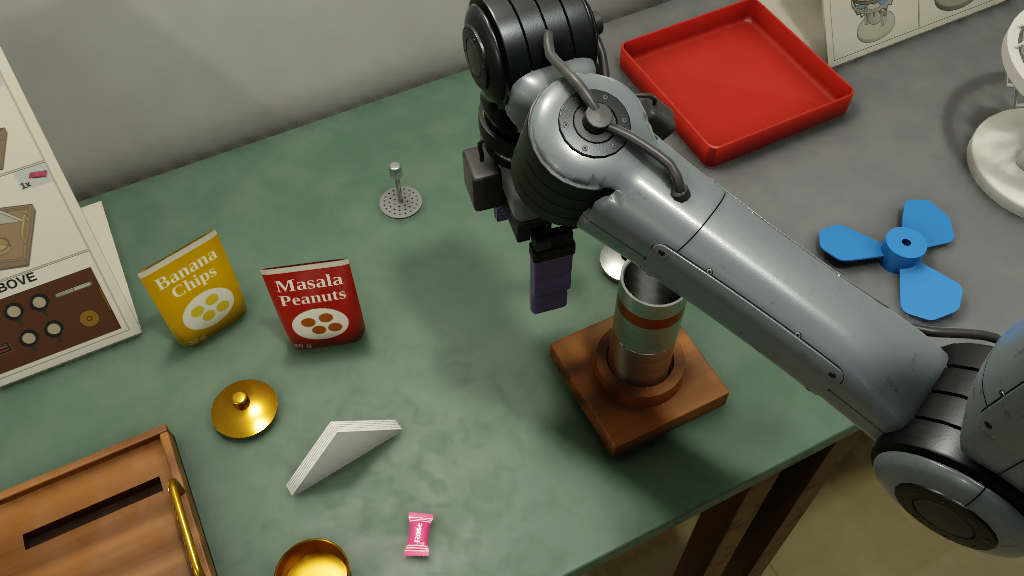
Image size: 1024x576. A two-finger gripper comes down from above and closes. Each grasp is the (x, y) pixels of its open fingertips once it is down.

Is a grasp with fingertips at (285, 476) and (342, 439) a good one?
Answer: No

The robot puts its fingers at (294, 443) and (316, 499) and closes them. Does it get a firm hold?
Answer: Yes

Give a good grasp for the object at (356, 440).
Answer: [[324, 489], [353, 402]]

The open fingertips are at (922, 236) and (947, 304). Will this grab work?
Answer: No

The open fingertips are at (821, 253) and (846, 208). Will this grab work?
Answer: No

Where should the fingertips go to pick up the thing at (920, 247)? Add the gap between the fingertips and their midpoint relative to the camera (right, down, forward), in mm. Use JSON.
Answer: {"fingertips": [[883, 230], [893, 297]], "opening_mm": 87, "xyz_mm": [383, -25, 899]}

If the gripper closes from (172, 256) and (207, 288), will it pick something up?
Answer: Yes

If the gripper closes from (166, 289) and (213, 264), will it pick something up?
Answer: No

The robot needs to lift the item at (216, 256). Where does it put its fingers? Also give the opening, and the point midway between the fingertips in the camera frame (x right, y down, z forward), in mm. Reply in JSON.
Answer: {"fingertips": [[145, 299], [231, 250]], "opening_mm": 86, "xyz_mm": [-292, -13, 800]}

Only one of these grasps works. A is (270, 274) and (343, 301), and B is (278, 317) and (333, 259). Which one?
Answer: B

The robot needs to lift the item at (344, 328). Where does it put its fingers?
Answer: [[260, 295], [361, 277]]

